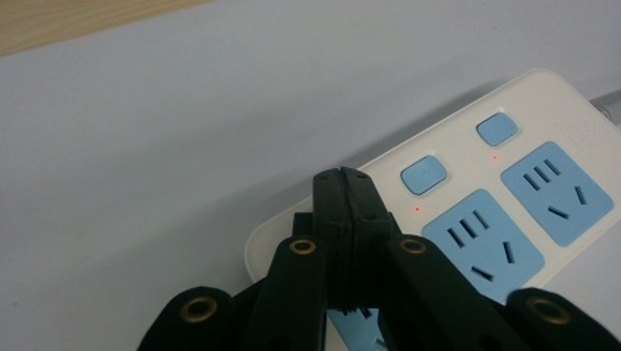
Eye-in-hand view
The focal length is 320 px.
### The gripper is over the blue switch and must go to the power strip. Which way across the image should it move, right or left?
right

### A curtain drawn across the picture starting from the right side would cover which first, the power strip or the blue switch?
the power strip

